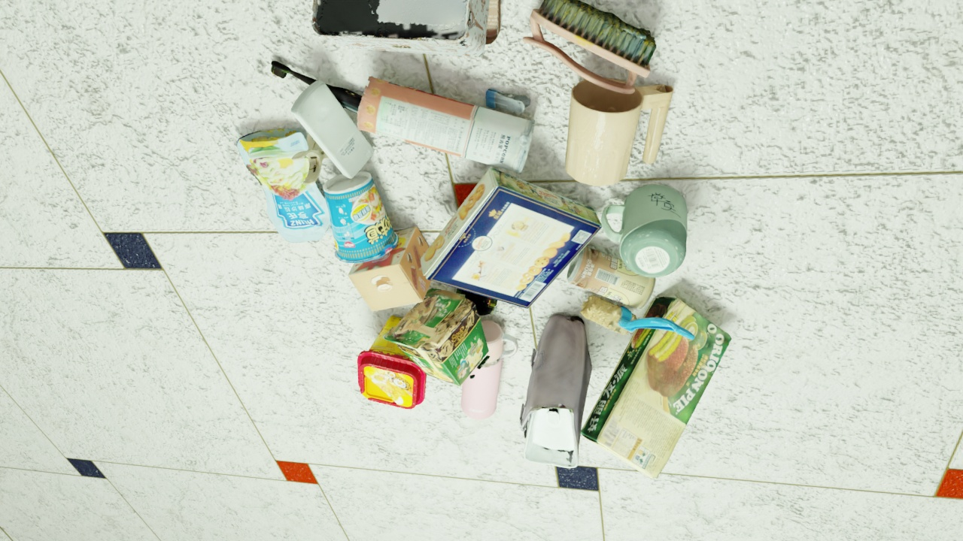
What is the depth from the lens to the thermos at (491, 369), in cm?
118.2
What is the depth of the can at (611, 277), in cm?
99.2
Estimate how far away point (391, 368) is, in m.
1.11
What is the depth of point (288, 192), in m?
1.01
